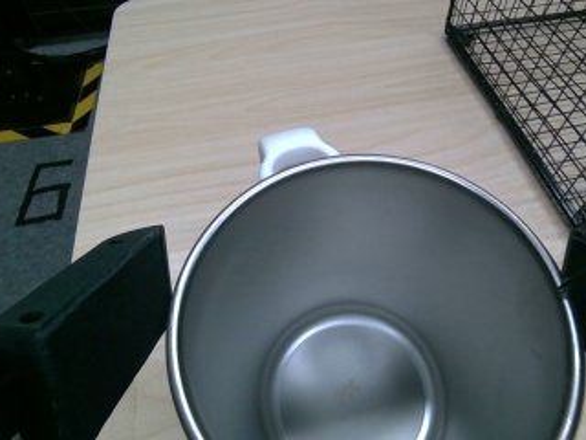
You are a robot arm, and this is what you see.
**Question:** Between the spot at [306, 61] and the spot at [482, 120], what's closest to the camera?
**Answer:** Of the spot at [306, 61] and the spot at [482, 120], the shallower in depth is the spot at [482, 120].

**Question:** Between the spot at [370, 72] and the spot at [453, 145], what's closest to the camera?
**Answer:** Of the spot at [370, 72] and the spot at [453, 145], the shallower in depth is the spot at [453, 145].

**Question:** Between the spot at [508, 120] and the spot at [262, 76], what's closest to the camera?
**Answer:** Of the spot at [508, 120] and the spot at [262, 76], the shallower in depth is the spot at [508, 120].

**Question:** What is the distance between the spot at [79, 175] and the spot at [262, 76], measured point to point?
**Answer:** Measured point to point, the spot at [79, 175] and the spot at [262, 76] are 93.5 cm apart.

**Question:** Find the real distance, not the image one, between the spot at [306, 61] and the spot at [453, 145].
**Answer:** The spot at [306, 61] and the spot at [453, 145] sit about 13.1 cm from each other.

